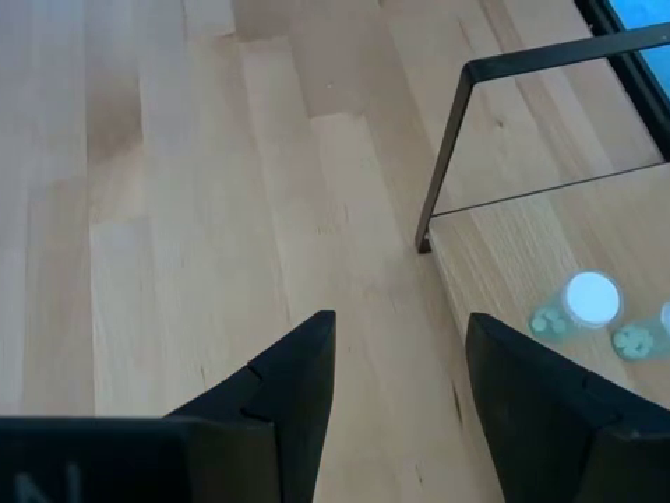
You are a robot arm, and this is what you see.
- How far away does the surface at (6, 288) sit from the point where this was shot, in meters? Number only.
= 0.350
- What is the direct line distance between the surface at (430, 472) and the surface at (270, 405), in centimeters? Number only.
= 26.4
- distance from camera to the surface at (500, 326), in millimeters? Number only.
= 93
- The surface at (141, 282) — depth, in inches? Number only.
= 13.6
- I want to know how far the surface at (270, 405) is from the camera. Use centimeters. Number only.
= 6.3
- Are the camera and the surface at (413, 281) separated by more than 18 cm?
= Yes
